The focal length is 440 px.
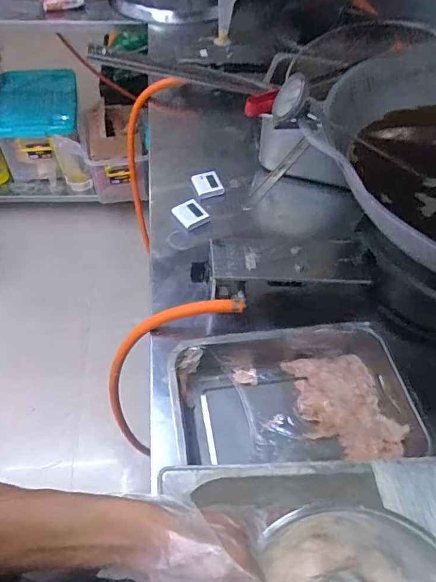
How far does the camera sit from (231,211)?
892 millimetres

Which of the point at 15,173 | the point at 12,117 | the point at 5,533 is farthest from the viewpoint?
the point at 15,173

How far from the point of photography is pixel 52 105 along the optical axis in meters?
1.840

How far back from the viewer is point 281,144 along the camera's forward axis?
3.117 ft

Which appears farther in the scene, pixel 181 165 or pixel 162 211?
pixel 181 165

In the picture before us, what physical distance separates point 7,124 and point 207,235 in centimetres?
136.5

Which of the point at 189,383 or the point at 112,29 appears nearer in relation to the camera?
the point at 189,383

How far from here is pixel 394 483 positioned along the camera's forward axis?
436 millimetres

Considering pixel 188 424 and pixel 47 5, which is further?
pixel 47 5

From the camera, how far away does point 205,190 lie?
0.935 m

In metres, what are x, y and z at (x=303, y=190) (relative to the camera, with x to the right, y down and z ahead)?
(0.178, -0.213, 0.949)

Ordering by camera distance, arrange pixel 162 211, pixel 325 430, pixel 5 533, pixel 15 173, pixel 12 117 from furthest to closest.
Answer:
pixel 15 173
pixel 12 117
pixel 162 211
pixel 325 430
pixel 5 533

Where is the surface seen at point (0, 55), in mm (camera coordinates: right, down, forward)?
(-941, -1019, 1868)

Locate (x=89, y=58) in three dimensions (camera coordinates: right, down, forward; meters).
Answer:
(-0.547, -0.985, 1.858)

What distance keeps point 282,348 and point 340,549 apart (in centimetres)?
29.0

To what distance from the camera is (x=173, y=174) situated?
38.03 inches

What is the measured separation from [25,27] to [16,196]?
725mm

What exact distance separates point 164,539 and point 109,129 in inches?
83.09

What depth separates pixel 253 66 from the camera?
1.209 meters

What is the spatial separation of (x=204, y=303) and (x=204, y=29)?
138.4 cm

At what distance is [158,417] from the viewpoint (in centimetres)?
60.6

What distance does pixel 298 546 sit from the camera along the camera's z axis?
39.1 centimetres

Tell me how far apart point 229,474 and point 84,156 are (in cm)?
171.4
